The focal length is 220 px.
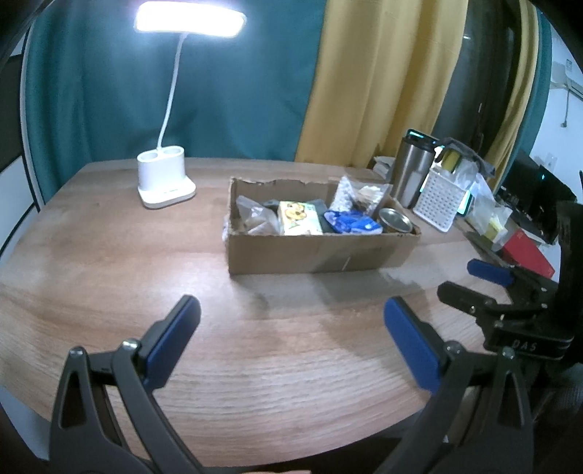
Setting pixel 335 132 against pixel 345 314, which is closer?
pixel 345 314

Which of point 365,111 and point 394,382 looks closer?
point 394,382

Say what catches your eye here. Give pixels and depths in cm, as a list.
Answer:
- cardboard box [313,255]: 25.2 cm

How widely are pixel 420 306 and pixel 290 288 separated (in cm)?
18.3

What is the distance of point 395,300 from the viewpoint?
101 mm

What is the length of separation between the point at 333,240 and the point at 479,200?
1.448 feet

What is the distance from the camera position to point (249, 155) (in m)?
0.543

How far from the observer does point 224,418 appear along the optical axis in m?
0.133

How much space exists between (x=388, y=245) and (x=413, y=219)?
0.239 metres

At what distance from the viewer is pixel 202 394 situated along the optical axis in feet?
0.476

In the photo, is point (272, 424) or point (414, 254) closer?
point (272, 424)

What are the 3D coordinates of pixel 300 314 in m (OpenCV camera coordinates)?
(0.011, 0.084, 0.231)

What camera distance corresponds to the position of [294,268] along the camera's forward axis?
26.4cm

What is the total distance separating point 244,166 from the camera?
1.658 feet

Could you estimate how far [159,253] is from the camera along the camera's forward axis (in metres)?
0.256

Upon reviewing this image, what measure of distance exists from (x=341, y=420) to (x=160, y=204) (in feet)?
1.250

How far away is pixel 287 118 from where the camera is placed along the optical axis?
1.616 ft

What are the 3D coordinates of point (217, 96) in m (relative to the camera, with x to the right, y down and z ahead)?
(-0.162, -0.315, 0.412)
